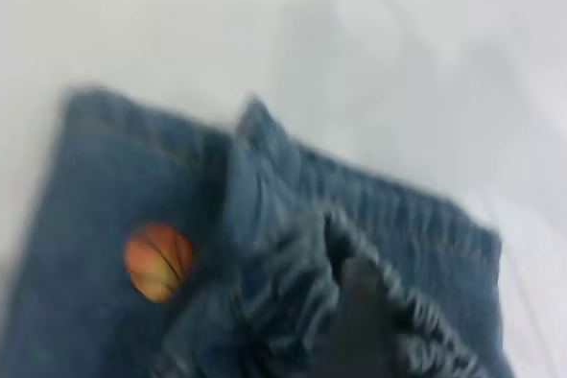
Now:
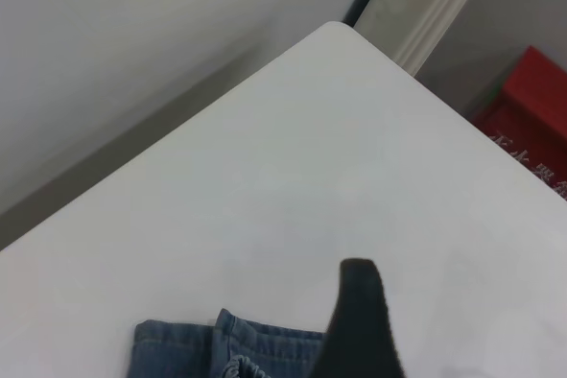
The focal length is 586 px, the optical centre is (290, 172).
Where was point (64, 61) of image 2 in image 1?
out of view
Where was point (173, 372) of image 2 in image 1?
[139, 196]
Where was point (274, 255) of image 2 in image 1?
[333, 36]
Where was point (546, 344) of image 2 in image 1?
out of view
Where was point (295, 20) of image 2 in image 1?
out of view
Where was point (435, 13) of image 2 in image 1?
out of view
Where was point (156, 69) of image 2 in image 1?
out of view
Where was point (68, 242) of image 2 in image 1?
out of view
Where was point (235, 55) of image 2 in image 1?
out of view
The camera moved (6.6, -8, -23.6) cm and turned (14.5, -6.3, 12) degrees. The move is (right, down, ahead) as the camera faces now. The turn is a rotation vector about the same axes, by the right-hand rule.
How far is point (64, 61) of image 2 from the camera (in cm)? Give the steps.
Same point in image 1: out of view, so can't triangulate
Depth: about 49.3 cm
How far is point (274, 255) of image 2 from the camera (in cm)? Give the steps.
Same point in image 1: (333, 36)
Lens distortion: small
Corrected for the turn = (333, 36) rotated by (-14.5, 6.3, -12) degrees = (383, 173)
Parallax in x = 383 - 274 = 109 px
Pixels from centre = 383 - 290 = 93 px
Depth = (focal length * move right - pixels from centre * move ahead) / parallax = (586 * 6.6 - 93 * (-23.6)) / 109 = (3867.6 - (-2194.8)) / 109 = 6062.4 / 109 = 55.6 cm
